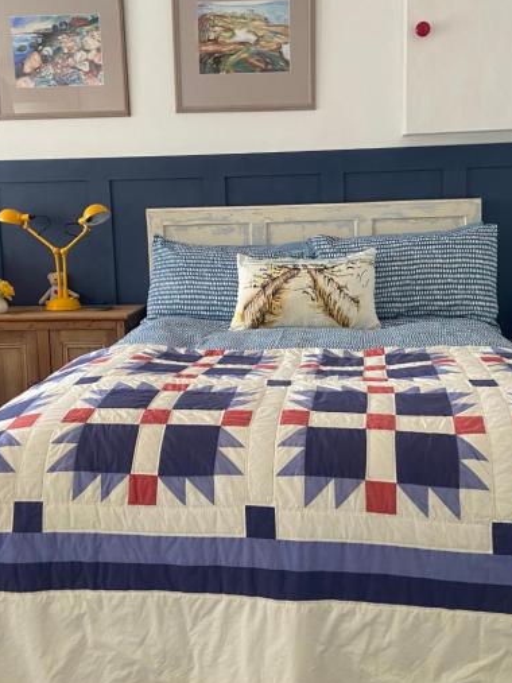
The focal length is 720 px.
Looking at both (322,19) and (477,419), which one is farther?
(322,19)

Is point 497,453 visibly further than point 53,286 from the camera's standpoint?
No

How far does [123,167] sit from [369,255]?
1.36 meters

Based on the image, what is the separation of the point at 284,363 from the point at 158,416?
551 mm

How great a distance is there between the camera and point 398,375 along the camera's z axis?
6.30ft

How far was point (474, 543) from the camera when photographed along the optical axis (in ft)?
4.68

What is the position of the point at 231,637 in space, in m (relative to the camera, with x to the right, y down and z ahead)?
(-0.05, 0.60, 1.49)

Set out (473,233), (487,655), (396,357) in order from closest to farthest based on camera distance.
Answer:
(487,655) → (396,357) → (473,233)

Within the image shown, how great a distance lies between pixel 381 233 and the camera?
132 inches

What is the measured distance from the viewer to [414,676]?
1.46m

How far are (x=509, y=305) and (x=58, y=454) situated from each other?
8.10 feet

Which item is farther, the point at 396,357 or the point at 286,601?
the point at 396,357

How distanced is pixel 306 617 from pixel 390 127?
2463 millimetres

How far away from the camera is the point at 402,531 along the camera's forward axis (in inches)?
56.8

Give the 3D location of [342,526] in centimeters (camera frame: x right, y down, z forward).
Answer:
(18, 37, 146)

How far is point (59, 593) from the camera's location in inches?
59.6

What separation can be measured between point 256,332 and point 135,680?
1303mm

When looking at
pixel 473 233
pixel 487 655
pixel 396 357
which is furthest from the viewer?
pixel 473 233

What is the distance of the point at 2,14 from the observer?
11.0 feet

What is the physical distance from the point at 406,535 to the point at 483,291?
166 centimetres

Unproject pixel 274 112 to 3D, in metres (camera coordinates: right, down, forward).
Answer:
(0.09, -1.08, 3.34)

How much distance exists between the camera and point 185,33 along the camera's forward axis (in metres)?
3.29

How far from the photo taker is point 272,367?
2045 mm
